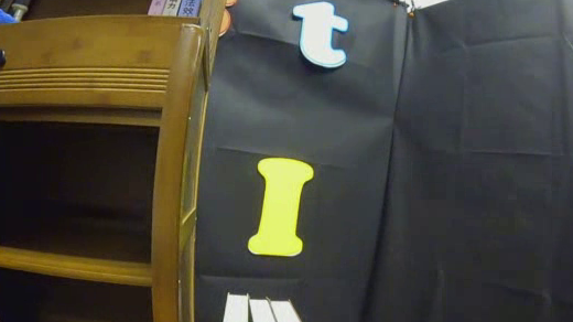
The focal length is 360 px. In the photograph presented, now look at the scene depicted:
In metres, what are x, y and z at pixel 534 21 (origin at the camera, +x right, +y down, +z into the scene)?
(0.687, -0.479, 0.746)

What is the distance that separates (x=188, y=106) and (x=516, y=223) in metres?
0.85

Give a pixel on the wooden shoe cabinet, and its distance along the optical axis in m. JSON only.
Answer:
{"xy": [41, 70], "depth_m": 0.373}

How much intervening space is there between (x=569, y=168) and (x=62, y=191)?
3.897ft

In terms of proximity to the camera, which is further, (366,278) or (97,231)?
(366,278)

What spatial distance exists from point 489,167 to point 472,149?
85 millimetres

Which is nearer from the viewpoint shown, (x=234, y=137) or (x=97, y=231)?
(x=97, y=231)

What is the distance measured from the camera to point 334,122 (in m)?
1.11

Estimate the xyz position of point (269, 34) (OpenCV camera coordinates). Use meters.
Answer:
(-0.058, -0.460, 1.063)

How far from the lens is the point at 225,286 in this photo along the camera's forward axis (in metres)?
0.99

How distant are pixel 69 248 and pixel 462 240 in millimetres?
931

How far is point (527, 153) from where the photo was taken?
28.79 inches

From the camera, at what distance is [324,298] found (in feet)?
3.57

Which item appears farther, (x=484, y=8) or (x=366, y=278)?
(x=366, y=278)

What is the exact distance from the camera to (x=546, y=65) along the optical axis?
0.71m

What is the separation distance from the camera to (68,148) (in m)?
0.73

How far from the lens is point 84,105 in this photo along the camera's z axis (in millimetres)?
386

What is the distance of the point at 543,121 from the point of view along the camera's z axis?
0.70 metres
